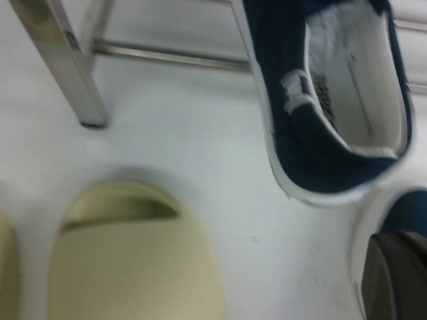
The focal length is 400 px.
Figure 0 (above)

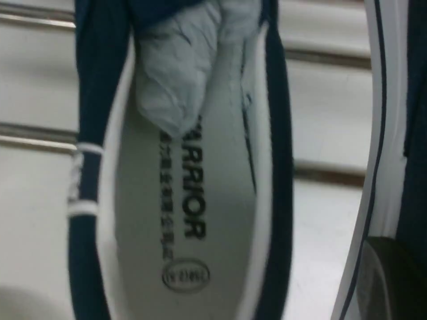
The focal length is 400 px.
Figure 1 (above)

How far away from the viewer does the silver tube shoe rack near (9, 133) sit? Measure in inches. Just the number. 10
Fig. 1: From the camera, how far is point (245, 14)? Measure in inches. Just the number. 6
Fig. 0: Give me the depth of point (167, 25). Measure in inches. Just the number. 15
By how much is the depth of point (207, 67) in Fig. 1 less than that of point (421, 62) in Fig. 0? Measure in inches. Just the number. 9
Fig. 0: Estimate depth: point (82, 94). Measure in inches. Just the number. 11
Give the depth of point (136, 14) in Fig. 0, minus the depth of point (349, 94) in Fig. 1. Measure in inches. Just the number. 4
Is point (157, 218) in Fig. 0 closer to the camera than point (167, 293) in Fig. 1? No.
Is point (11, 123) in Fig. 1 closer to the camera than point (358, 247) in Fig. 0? Yes.
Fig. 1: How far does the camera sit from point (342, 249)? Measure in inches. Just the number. 10
